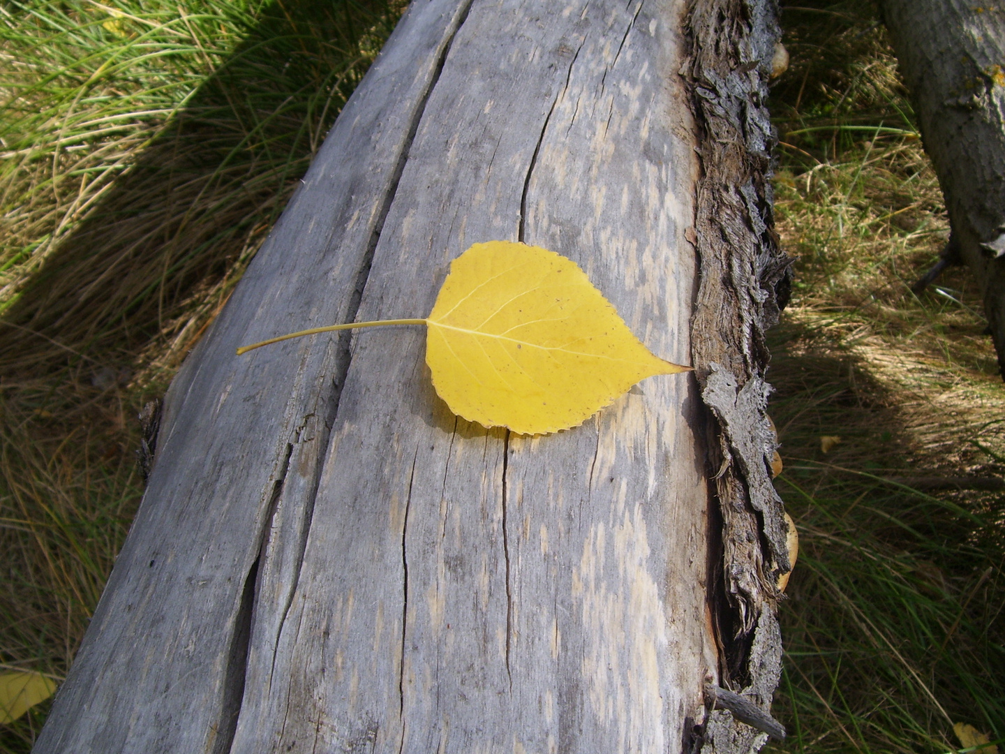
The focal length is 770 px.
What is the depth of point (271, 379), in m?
0.214
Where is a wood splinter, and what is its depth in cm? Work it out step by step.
Position in the image: (744, 711)
Edge pixels: (705, 688), (784, 734)
Span in the image = √((784 − 705)² + (734 − 688)²) = 91 px
True span ≈ 2.1 cm
Distance = focal length × true span ÷ span in the image = 770 × 2.1 ÷ 91 = 17.8 cm
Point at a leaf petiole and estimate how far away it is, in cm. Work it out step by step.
Position in the image: (330, 330)
Edge pixels: (237, 350), (426, 320)
Span in the image = √((426 − 237)² + (350 − 320)²) = 191 px
True span ≈ 5.1 cm
Distance = focal length × true span ÷ span in the image = 770 × 5.1 ÷ 191 = 20.6 cm
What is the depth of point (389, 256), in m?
0.229
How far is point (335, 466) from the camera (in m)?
0.196
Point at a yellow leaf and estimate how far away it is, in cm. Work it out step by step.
Position in the image: (523, 342)
Edge pixels: (237, 350), (687, 370)
Span in the image = √((687 − 237)² + (370 − 350)²) = 450 px
True span ≈ 11.8 cm
Distance = focal length × true span ÷ span in the image = 770 × 11.8 ÷ 450 = 20.2 cm
